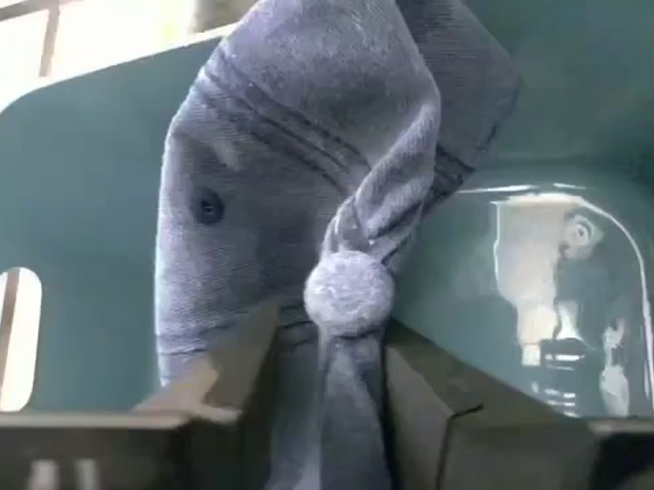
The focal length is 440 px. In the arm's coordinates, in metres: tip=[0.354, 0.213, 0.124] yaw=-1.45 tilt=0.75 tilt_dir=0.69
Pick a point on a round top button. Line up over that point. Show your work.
Round top button: pixel (348, 289)
Where the gripper would land: (324, 325)
Error right in the image ≈ 0.016 m
Error up in the image ≈ 0.003 m
Image right, in the arm's axes = (cos(yaw), sin(yaw)) = (cos(-1.45), sin(-1.45)) = (0.121, -0.993)
Image up, in the arm's axes = (-sin(yaw), cos(yaw)) = (0.993, 0.121)
Move = error right × image right + error up × image up = 0.016 × (0.121, -0.993) + 0.003 × (0.993, 0.121) = (0.005, -0.016) m
Target = tip + move = (0.354, 0.213) + (0.005, -0.016) = (0.359, 0.197) m
Length of the move = √(0.005² + (-0.016)²) = 0.017 m
Lined up before the move (within 0.02 m)? 0.017 < 0.02, so yes
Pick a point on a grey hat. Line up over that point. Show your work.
Grey hat: pixel (294, 162)
Where the gripper would land: (324, 325)
Error right in the image ≈ 0.002 m
Error up in the image ≈ 0.034 m
Image right, in the arm's axes = (cos(yaw), sin(yaw)) = (cos(-1.45), sin(-1.45)) = (0.121, -0.993)
Image up, in the arm's axes = (-sin(yaw), cos(yaw)) = (0.993, 0.121)
Move = error right × image right + error up × image up = 0.002 × (0.121, -0.993) + 0.034 × (0.993, 0.121) = (0.034, 0.002) m
Target = tip + move = (0.354, 0.213) + (0.034, 0.002) = (0.388, 0.215) m
Length of the move = √(0.034² + 0.002²) = 0.034 m
Lined up before the move (within 0.02 m)? 0.034 ≥ 0.02, so no
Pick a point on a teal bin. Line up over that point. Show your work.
Teal bin: pixel (78, 233)
Where the gripper would land: (324, 325)
Error right in the image ≈ -0.126 m
Error up in the image ≈ 0.048 m
Image right, in the arm's axes = (cos(yaw), sin(yaw)) = (cos(-1.45), sin(-1.45)) = (0.121, -0.993)
Image up, in the arm's axes = (-sin(yaw), cos(yaw)) = (0.993, 0.121)
Move = error right × image right + error up × image up = -0.126 × (0.121, -0.993) + 0.048 × (0.993, 0.121) = (0.032, 0.131) m
Target = tip + move = (0.354, 0.213) + (0.032, 0.131) = (0.386, 0.344) m
Length of the move = √(0.032² + 0.131²) = 0.135 m
Lined up before the move (within 0.02 m)? 0.135 ≥ 0.02, so no
